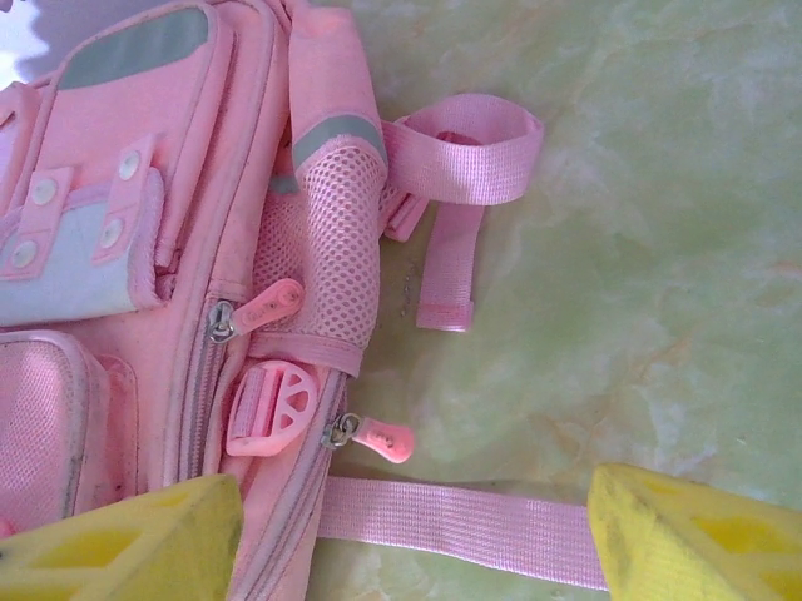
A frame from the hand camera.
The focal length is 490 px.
Input: Before grasping the loose strap located at (451, 526), what lateral and vertical alignment move is needed, in centimetres? Write numbers in words.
Output: Right by two centimetres, then down by nine centimetres
Input: How far ahead of your fingertips is the loose strap located at (451, 526), counting only the way the gripper faces, in centimetres? Write numbers in words.
Output: Seven centimetres
